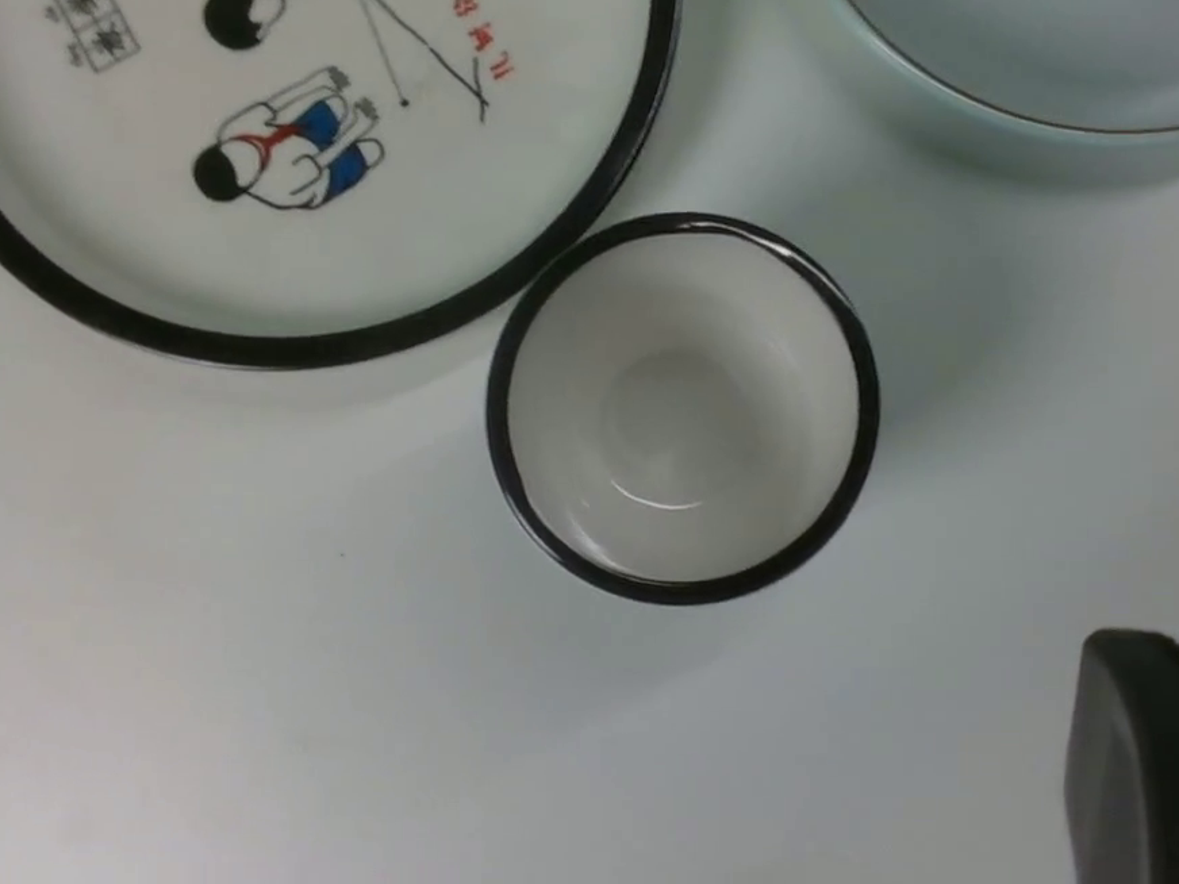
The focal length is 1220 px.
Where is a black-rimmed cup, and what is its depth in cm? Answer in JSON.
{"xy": [682, 381], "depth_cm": 30.4}
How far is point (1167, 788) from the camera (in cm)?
9.1
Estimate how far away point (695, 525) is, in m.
0.298
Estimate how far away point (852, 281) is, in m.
0.317
